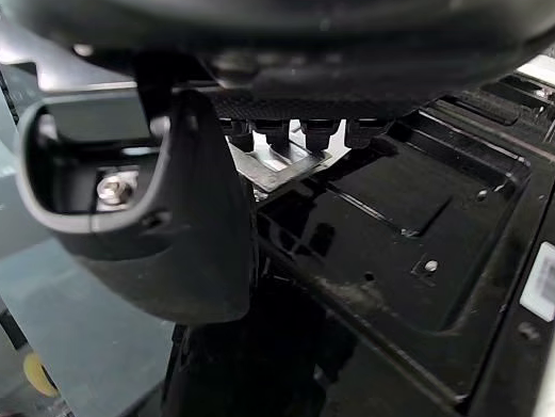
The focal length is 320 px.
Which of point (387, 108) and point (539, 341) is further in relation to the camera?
point (539, 341)

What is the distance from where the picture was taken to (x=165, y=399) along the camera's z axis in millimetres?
104

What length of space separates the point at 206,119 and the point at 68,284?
0.414 ft

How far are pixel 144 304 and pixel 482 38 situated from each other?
78 millimetres

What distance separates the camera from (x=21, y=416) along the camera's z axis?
0.376 feet

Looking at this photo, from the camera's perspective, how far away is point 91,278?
0.14 metres

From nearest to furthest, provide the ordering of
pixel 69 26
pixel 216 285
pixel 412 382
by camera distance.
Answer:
pixel 69 26, pixel 216 285, pixel 412 382

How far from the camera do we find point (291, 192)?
165 millimetres

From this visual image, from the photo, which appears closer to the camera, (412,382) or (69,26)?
(69,26)

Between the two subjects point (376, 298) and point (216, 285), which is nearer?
point (216, 285)

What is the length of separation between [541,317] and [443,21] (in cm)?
15.1

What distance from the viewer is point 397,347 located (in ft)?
0.36

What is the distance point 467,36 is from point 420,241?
131 mm

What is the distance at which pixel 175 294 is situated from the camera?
0.07 metres

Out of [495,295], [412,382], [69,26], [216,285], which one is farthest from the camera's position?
[495,295]

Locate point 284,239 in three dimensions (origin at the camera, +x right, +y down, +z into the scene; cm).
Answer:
(0.3, 1.4, 14.2)

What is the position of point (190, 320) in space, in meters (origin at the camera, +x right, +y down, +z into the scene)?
(-0.022, 0.028, 0.082)

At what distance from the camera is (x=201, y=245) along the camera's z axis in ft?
0.21

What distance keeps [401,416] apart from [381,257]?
63mm

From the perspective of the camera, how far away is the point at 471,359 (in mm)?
119

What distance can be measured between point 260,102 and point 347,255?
83 mm

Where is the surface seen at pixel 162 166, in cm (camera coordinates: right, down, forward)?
(-1.9, -0.7, 5.3)

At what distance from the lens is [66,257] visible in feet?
0.47
